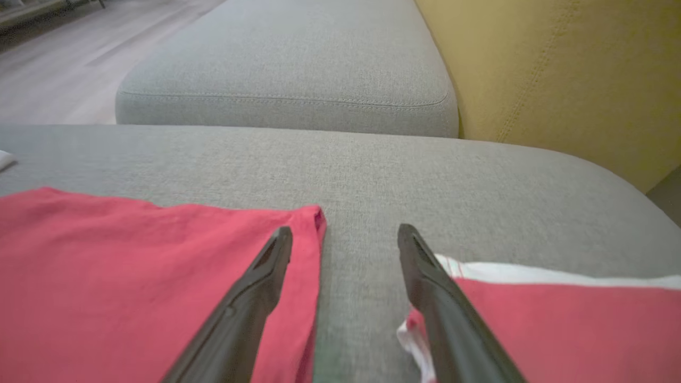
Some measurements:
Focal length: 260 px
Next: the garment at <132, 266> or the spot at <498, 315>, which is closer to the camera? The spot at <498, 315> is closer to the camera.
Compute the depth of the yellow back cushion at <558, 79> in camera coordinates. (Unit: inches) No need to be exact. The yellow back cushion at <558, 79> sits about 11in away.
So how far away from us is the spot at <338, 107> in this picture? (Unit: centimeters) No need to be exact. I'd say 36cm.
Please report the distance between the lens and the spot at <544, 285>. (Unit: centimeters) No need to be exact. Depth: 11cm.
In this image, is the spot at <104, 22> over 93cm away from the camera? yes
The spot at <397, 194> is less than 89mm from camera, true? no
